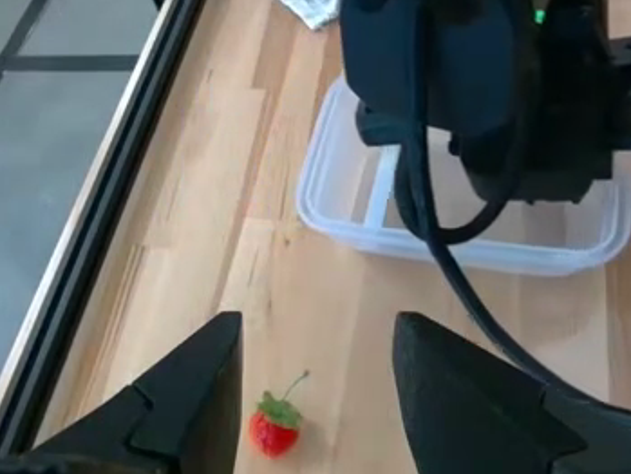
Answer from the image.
[request] Is the small strawberry @ (272, 427) nearer to the point the photo was taken from than pixel (438, 100)?
[A] No [B] Yes
[reply] [A]
[request] depth of pixel (82, 357)
[A] 0.619 m [B] 0.369 m
[reply] [B]
[request] Estimate depth: pixel (534, 219).
[A] 0.557 m [B] 0.361 m [C] 0.860 m
[reply] [B]
[request] Can you tell how far pixel (313, 455) is from the camera?
[A] 0.172 m [B] 0.316 m
[reply] [B]
[request] is pixel (512, 78) behind pixel (263, 252) depth-wise
[A] Yes [B] No
[reply] [B]
[request] Distance from pixel (494, 288) to pixel (263, 252)?
[A] 0.312 m [B] 0.144 m
[reply] [B]
[request] depth of pixel (494, 288)
[A] 0.647 m [B] 0.344 m
[reply] [B]
